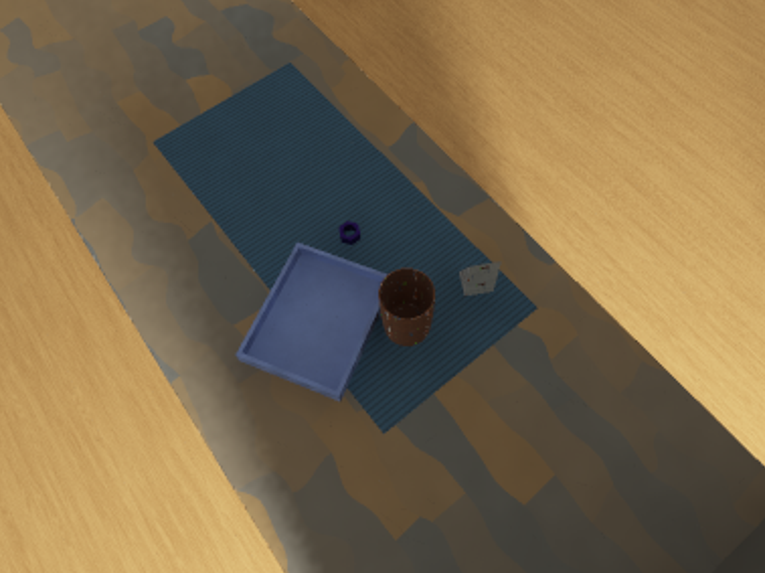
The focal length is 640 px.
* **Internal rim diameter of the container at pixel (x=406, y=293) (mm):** 73 millimetres
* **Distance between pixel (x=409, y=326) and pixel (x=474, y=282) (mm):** 135 millimetres
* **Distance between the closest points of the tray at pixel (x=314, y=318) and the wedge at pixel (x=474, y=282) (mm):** 103 millimetres
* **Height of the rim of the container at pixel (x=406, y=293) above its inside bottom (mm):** 106 millimetres
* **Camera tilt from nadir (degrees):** 26 deg
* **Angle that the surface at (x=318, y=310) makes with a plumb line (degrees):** 90 deg
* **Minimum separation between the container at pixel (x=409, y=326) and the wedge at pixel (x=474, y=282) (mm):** 61 millimetres
